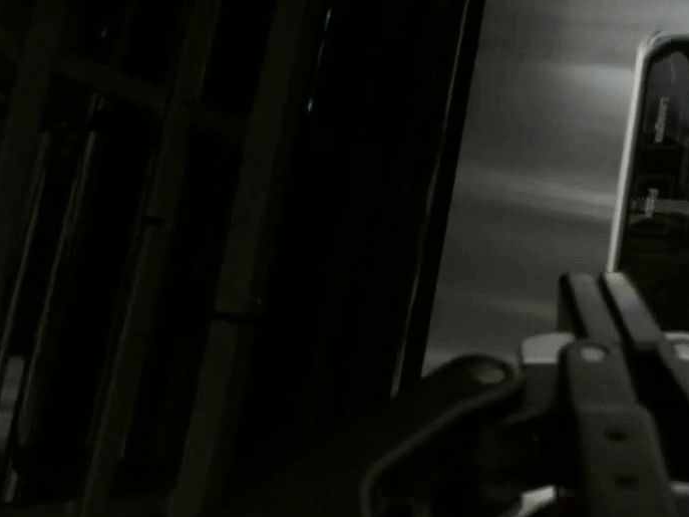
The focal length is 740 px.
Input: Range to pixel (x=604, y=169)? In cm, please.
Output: It's 23.4 cm away.
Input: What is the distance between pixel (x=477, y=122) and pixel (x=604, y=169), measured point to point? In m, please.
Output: It's about 0.050 m.
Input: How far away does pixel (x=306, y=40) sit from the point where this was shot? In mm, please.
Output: Roughly 319 mm.
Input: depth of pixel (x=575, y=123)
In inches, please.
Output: 9.5 in from the camera.
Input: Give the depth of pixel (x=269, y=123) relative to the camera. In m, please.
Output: 0.310 m or so.
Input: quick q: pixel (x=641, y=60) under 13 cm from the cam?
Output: No
